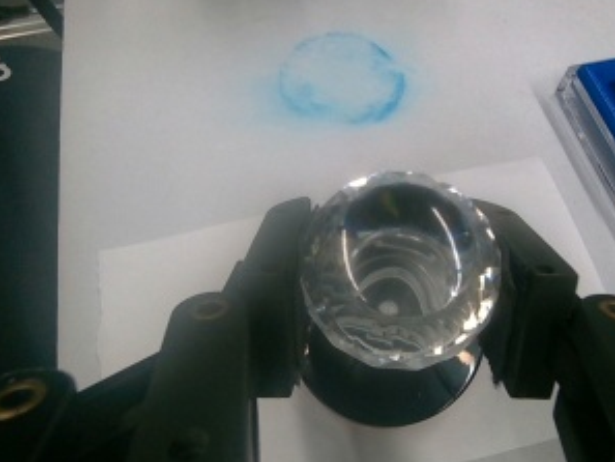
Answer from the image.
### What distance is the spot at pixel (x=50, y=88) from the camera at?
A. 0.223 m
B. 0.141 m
A. 0.223 m

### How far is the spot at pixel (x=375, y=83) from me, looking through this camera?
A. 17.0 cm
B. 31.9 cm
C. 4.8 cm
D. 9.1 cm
A. 17.0 cm

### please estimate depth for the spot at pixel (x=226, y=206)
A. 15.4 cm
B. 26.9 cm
A. 15.4 cm

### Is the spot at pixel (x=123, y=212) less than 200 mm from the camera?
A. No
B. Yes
B. Yes

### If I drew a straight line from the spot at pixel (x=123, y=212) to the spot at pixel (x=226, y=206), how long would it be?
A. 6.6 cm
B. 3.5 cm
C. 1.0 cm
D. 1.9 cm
B. 3.5 cm

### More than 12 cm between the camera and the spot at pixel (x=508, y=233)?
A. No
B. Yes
A. No

